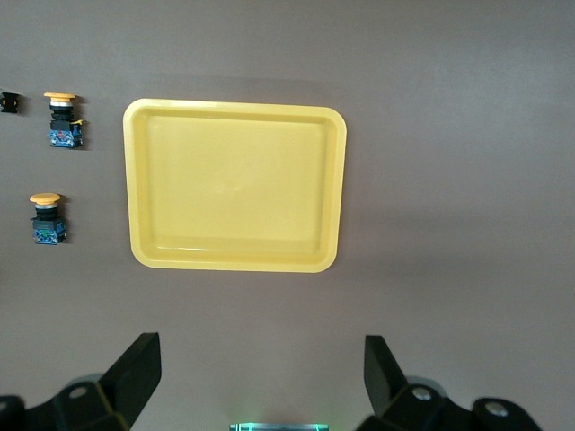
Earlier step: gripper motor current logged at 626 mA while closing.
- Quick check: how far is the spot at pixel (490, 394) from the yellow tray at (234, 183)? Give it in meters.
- 0.643 m
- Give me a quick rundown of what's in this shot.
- A shallow yellow tray on a grey surface, two small parts with orange round tops and blue bases to its left, a small dark item at the left edge, and black gripper fingers at the bottom.
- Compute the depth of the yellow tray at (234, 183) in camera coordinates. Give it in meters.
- 0.568 m
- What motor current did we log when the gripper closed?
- 626 mA
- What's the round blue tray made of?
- It's yellow and rectangular; material unclear.
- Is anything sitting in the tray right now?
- No, it's empty.
